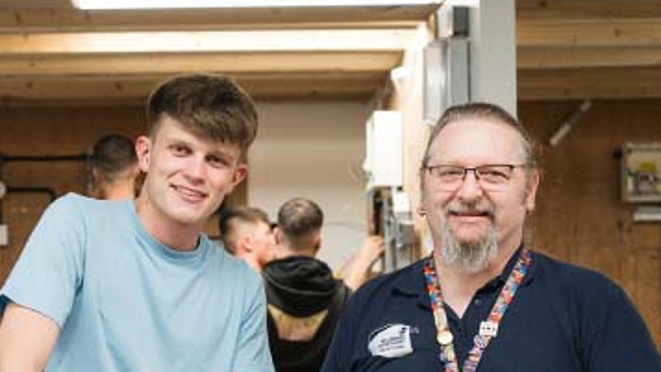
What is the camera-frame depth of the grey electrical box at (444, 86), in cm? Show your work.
Opposite edges: (434, 40), (434, 123)
Real span across the line of sight ≈ 23.7 cm
Apparent span = 123 − 40 = 83 px
Focal length ≈ 1190 px
Depth = focal length × real span ÷ apparent span = 1190 × 23.7 ÷ 83 = 339.8 cm
